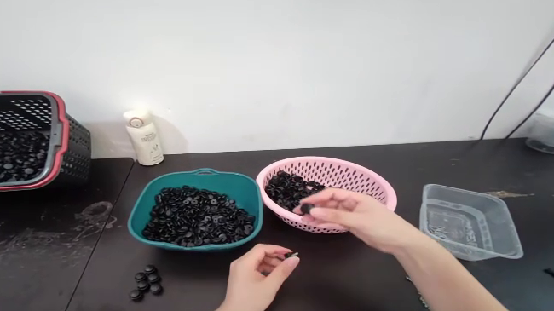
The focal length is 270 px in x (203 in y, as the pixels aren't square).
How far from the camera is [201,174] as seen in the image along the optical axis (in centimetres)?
52.0

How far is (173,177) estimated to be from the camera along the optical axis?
508 mm

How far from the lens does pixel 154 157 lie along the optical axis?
64.4 cm

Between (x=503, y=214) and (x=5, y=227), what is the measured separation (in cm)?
91.4

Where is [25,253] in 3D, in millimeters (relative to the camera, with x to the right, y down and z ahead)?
(-441, 230, 377)

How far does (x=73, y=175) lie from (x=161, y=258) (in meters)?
0.30

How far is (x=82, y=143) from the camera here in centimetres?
55.3

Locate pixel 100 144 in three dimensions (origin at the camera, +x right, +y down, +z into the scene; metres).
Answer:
(-0.469, -0.044, 0.647)

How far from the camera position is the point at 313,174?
24.71 inches

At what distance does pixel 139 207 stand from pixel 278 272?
0.870ft

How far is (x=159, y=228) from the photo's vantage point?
425mm

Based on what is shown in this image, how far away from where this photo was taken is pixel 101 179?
574mm

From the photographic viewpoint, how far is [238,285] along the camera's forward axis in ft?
1.06

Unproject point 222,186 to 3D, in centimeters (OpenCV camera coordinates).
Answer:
(-11.2, 8.4, 54.2)

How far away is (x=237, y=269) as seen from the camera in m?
0.34
